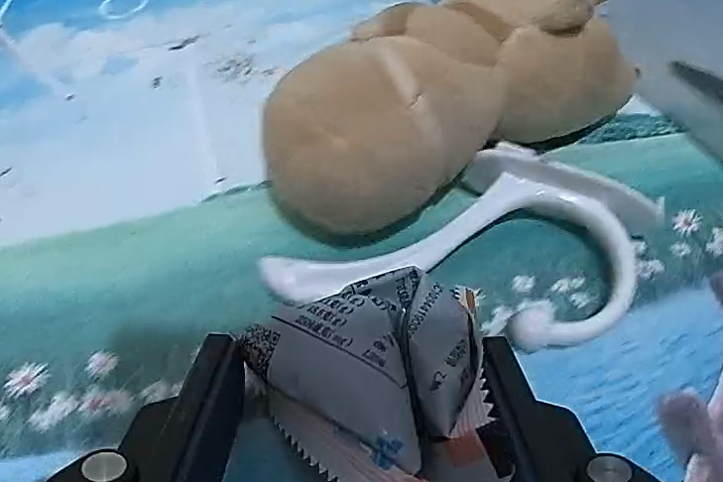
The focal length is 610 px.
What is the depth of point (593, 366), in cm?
13.4
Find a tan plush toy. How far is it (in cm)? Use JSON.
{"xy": [373, 123], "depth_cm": 13.4}
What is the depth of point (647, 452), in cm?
11.9
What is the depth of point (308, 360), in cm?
10.5
